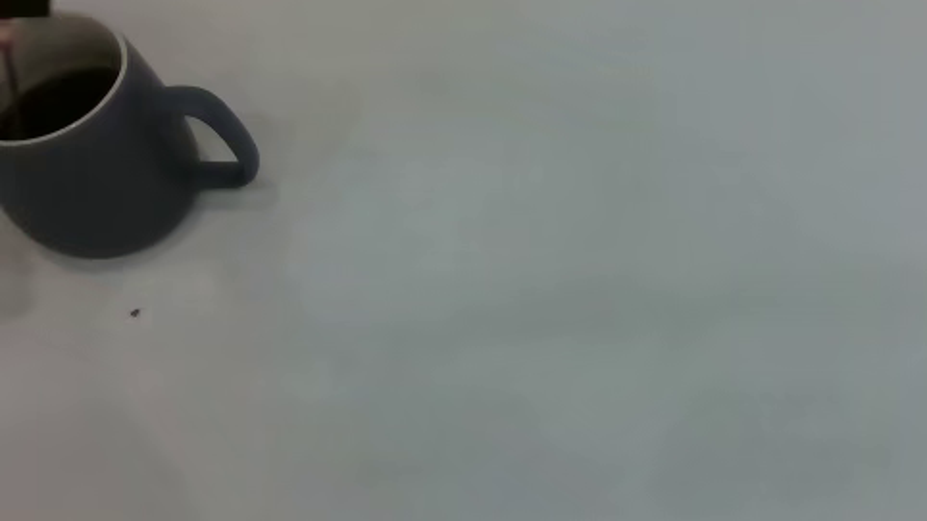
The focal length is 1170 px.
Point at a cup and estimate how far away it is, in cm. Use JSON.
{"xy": [87, 162], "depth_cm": 52.7}
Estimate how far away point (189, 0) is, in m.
0.666
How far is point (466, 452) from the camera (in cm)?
51.9
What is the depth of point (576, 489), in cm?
50.8
